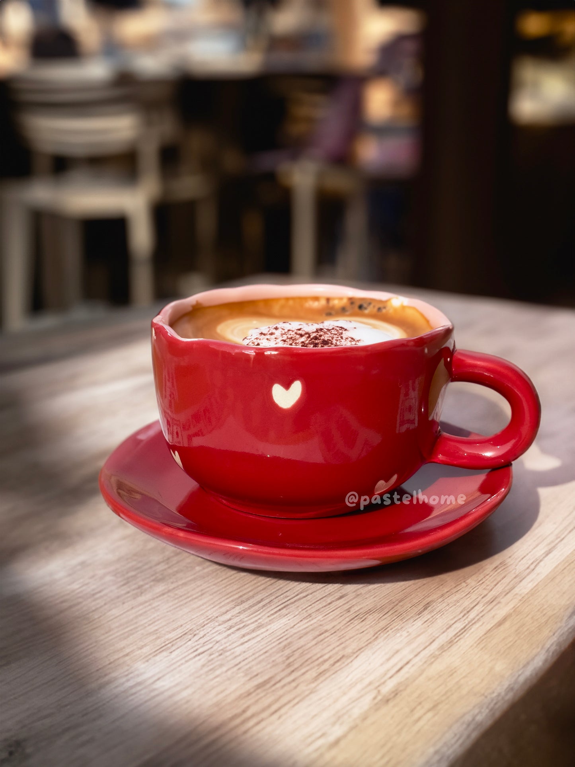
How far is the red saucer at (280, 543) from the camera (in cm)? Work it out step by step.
Endpoints: (101, 468), (490, 514)
Physical size ≈ 19.4 cm
Size in pixels = √((490 - 101)² + (514 - 468)²) = 392 px
Focal length ≈ 740 px
Distance = focal length · physical size / size in pixels = 740 · 19.4 / 392 = 36.6 cm
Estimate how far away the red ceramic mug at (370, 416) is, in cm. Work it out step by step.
Endpoints: (160, 426), (531, 382)
Physical size ≈ 18.0 cm
Size in pixels = √((531 - 160)² + (426 - 382)²) = 374 px
Distance = focal length · physical size / size in pixels = 740 · 18.0 / 374 = 35.6 cm
